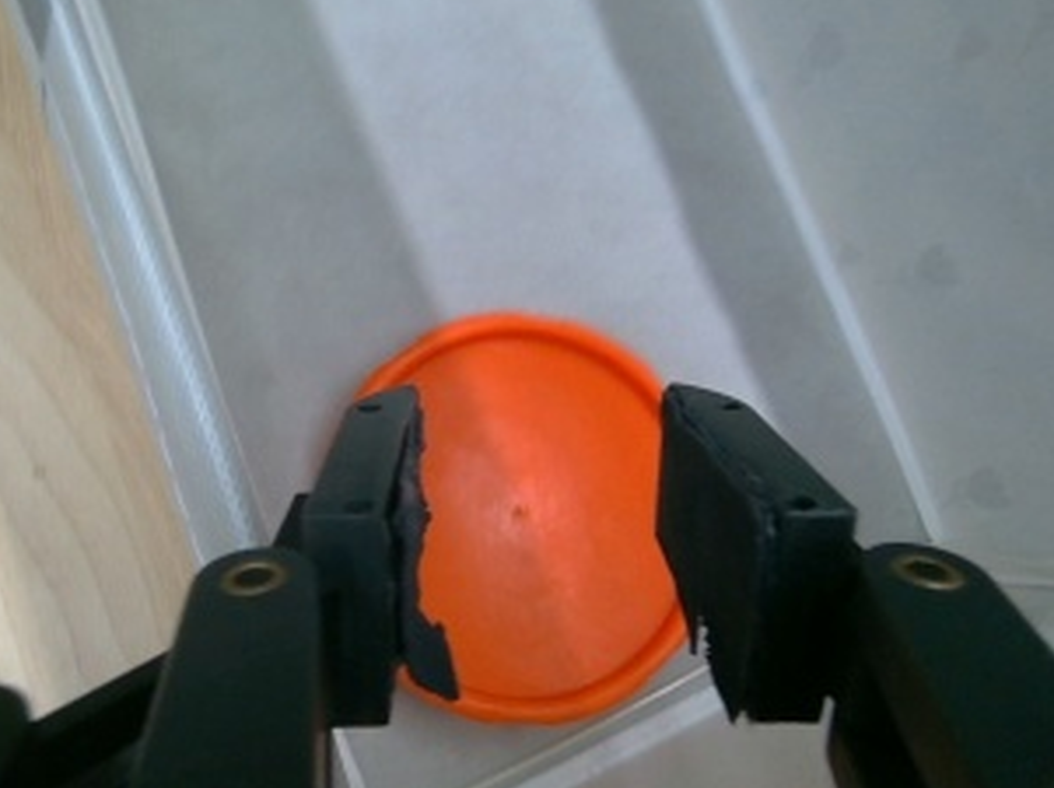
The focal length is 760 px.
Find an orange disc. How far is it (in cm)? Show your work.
Location: (548, 593)
Endpoints: (496, 316), (580, 717)
Span in pixels = sqrt((580 - 496)^2 + (717 - 316)^2) = 410 px
True span ≈ 14.7 cm
Depth = focal length * true span / span in pixels = 760 * 14.7 / 410 = 27.2 cm
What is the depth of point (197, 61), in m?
0.306
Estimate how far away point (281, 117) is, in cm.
31.0
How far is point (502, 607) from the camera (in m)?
0.275
